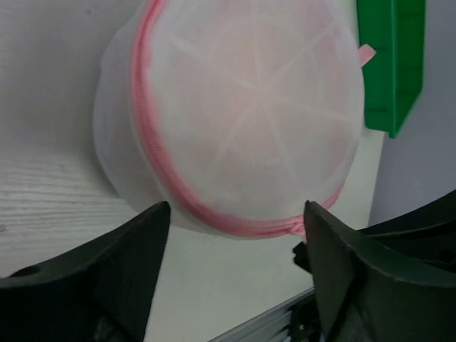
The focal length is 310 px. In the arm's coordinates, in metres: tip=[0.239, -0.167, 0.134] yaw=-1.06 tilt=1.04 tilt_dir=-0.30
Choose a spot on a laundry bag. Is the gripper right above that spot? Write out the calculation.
Laundry bag: at (229, 105)
Where the gripper would land: (230, 202)
Error right in the picture ≈ 0.006 m
Error up in the picture ≈ 0.047 m
Picture right, in the arm's axes = (cos(yaw), sin(yaw)) = (cos(-1.06), sin(-1.06)) = (0.489, -0.872)
Picture up, in the arm's axes = (-sin(yaw), cos(yaw)) = (0.872, 0.489)
Move = error right × picture right + error up × picture up = 0.006 × (0.489, -0.872) + 0.047 × (0.872, 0.489) = (0.044, 0.018) m
Target = tip + move = (0.239, -0.167) + (0.044, 0.018) = (0.283, -0.149) m
Distance to move = √(0.044² + 0.018²) = 0.048 m
Lined up (within 0.02 m)? 0.048 ≥ 0.02, so no
